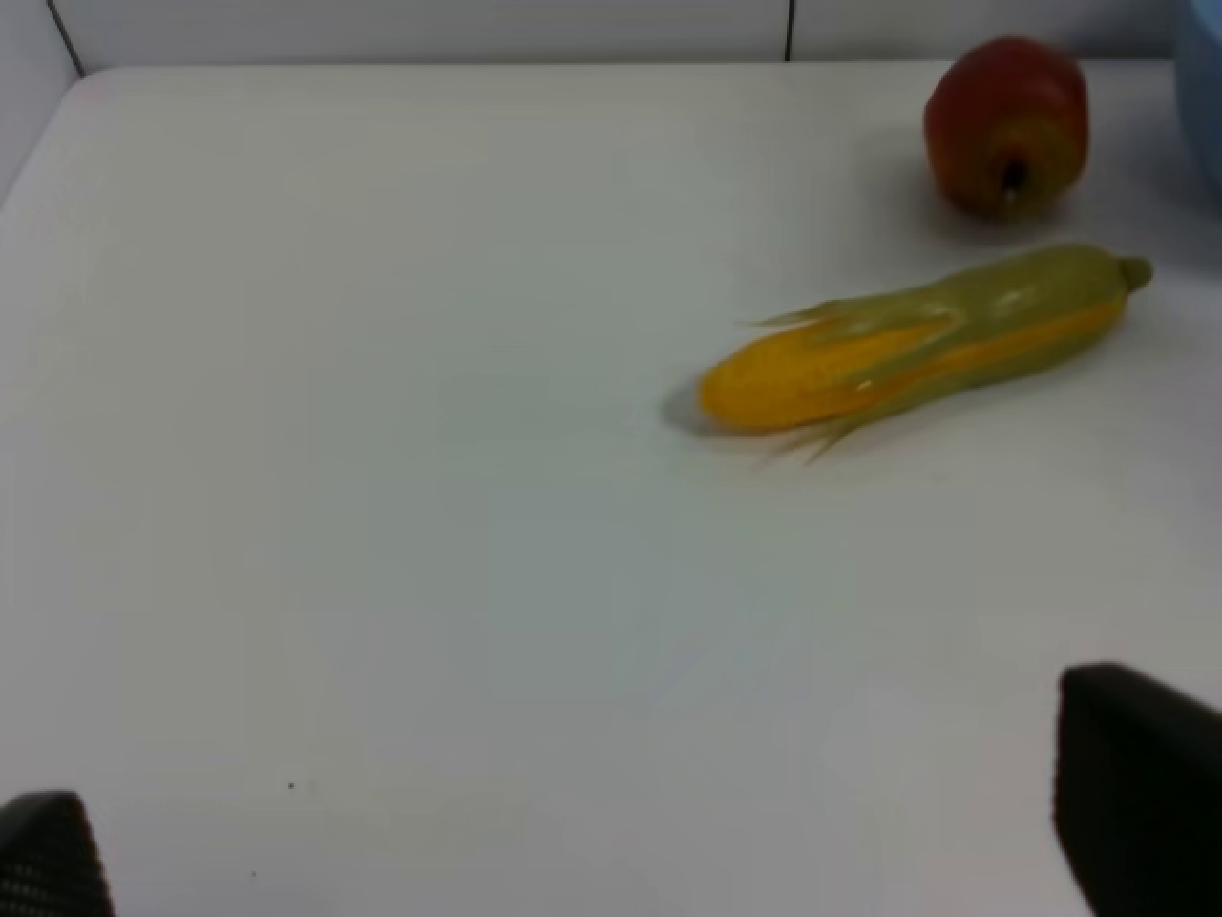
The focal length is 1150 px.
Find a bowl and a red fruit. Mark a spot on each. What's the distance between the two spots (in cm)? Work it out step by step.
Bowl: pixel (1190, 75), depth ≈ 47.2 cm
Red fruit: pixel (1007, 119), depth ≈ 46.7 cm
Offset across the image ≈ 7.8 cm
Depth offset = 47.2 − 46.7 = 0.5 cm
Total distance = √(offset across the image² + depth offset²) = √(7.8² + 0.5²) = 7.8 cm
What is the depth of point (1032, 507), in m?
0.415
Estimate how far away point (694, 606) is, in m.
0.389
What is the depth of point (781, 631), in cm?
38.2
